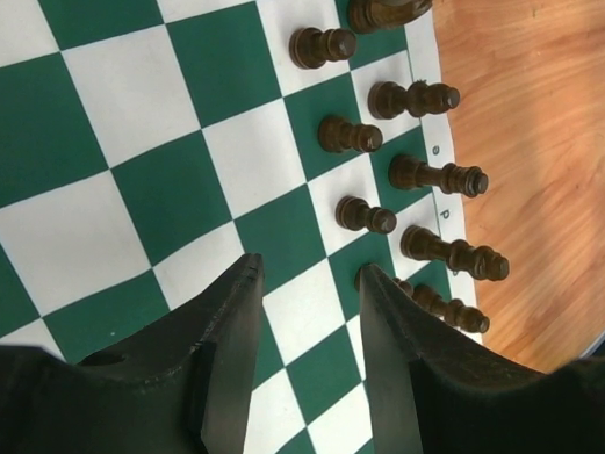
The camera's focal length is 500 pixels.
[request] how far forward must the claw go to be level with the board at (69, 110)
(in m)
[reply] Along where the gripper points, the separation between its tips and the board at (69, 110) is 0.04 metres.
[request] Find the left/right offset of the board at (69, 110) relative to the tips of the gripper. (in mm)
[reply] The left/right displacement of the board at (69, 110) relative to the tool tip is 75 millimetres left.
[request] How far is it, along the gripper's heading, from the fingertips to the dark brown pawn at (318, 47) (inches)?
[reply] The forward offset of the dark brown pawn at (318, 47) from the gripper's fingertips along the approach axis is 3 inches.
